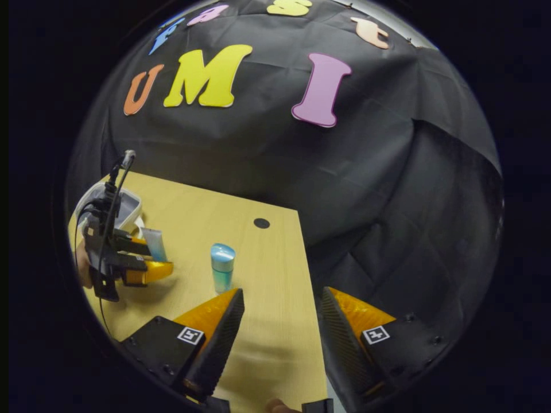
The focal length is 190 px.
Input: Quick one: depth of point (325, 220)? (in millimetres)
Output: about 764 millimetres
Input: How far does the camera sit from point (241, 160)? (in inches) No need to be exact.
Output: about 25 inches
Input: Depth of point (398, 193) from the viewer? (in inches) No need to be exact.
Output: about 26 inches
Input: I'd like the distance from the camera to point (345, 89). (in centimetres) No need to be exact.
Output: about 47 centimetres
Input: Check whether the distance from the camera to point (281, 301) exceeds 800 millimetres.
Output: no
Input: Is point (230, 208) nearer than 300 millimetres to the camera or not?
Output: no
